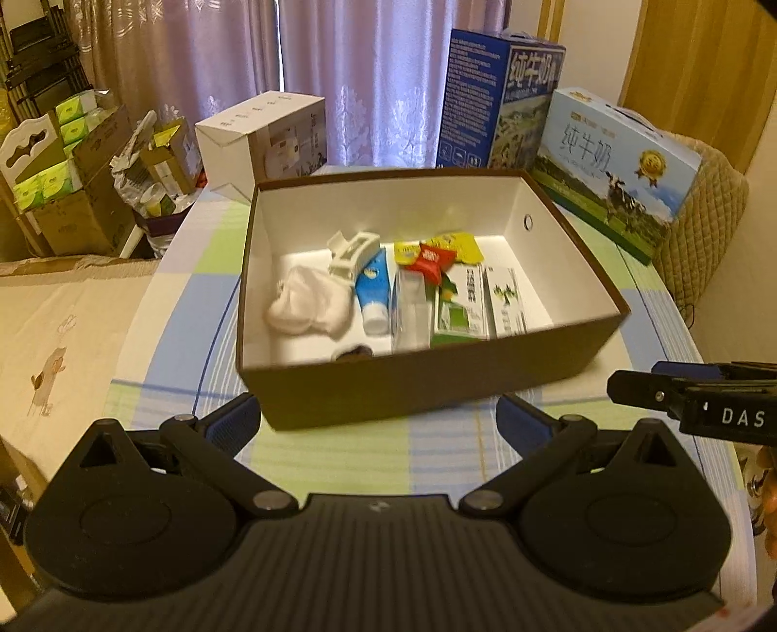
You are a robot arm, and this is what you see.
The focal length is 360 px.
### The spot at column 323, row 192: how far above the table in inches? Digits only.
3.8

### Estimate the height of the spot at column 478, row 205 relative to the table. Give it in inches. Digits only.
2.5

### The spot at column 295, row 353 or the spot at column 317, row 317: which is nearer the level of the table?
spot at column 295, row 353

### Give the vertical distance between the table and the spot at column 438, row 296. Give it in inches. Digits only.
1.3

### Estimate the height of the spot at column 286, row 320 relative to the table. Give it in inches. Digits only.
1.5

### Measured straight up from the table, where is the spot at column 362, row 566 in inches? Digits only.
10.9

